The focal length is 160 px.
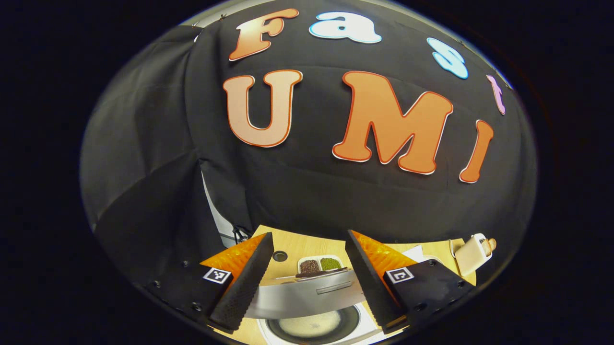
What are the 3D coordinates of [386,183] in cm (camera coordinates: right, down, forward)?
(26.4, 3.3, 45.6)

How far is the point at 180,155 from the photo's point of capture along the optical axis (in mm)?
498

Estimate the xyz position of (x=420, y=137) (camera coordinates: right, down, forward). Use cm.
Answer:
(33.8, -12.5, 35.2)

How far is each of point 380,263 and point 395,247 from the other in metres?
0.630

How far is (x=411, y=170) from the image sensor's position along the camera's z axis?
16.12 inches

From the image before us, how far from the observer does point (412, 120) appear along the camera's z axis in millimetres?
335

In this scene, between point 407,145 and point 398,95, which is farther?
point 407,145

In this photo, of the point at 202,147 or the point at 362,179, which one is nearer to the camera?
the point at 362,179

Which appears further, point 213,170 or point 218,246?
point 218,246

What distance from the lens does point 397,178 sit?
43.7 centimetres

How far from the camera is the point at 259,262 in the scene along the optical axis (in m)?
0.101

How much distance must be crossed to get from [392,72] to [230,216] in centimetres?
105.7

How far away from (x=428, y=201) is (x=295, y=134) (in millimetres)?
566

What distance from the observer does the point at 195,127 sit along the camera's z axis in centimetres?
52.7

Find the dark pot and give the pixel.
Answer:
(314, 327)

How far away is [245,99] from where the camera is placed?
16.98 inches

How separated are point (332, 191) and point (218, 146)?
521 mm

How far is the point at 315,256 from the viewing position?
48.8cm
